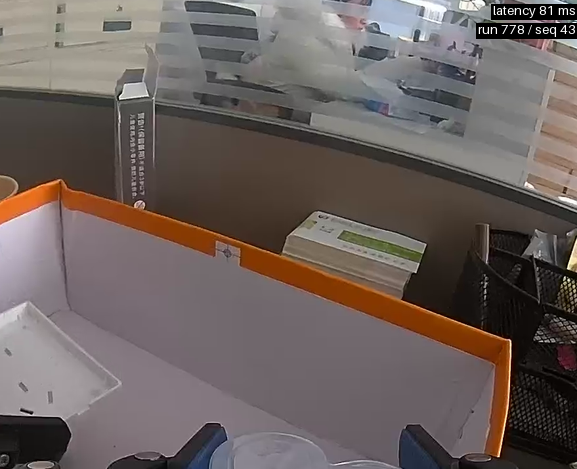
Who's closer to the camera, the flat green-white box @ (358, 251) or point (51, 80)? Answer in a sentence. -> The flat green-white box @ (358, 251) sits closer.
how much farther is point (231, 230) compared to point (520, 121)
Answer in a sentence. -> The gap is 110 mm.
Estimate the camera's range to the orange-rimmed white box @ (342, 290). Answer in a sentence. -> I'd say 221 mm.
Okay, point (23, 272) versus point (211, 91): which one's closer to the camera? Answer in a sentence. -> Pretty sure it's point (23, 272).
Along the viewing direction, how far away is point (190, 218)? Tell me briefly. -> 435 mm or so.
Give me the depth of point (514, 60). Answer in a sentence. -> I'd estimate 302 mm.
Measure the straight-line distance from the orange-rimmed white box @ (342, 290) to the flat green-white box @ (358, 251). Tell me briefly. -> Estimated: 120 mm.
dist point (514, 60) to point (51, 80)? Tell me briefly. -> 434 mm or so.
